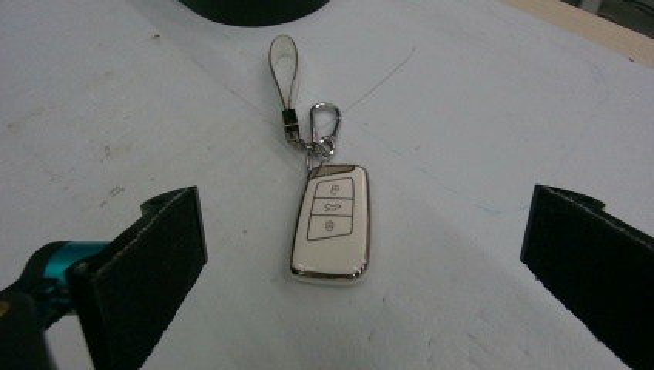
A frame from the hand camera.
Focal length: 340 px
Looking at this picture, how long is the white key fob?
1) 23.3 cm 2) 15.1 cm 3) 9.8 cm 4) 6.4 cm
4) 6.4 cm
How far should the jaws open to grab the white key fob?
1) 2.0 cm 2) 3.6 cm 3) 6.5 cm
2) 3.6 cm
